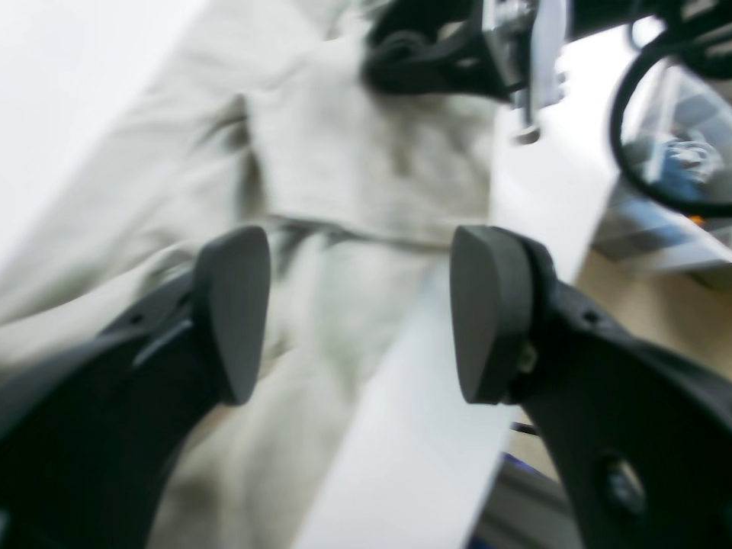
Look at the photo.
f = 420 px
[request] What depth does the camera see the surface at (91, 515) at? In cm, please. Return JSON.
[reply] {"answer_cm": 6.3}
[request] What is the depth value of the surface at (662, 361)? In cm, please. Return JSON.
[reply] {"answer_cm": 6.2}
[request] I want the one farther from the camera, the surface at (540, 316) or the surface at (445, 402). Return JSON.
[reply] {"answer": "surface at (445, 402)"}
[request] Does the surface at (241, 118) lie beyond 17 cm of the camera? Return JSON.
[reply] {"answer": true}
[request] The surface at (662, 361) is how far from the surface at (425, 399)? In cm, please. Return JSON.
[reply] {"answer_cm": 19.0}
[request] Tell me the distance from the camera to the surface at (425, 399). In cm, please. Return JSON.
[reply] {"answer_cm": 24.2}
[request] What's the length of the vector from the surface at (138, 194) to the surface at (445, 402)? In cm, please. Return JSON.
[reply] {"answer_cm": 20.2}
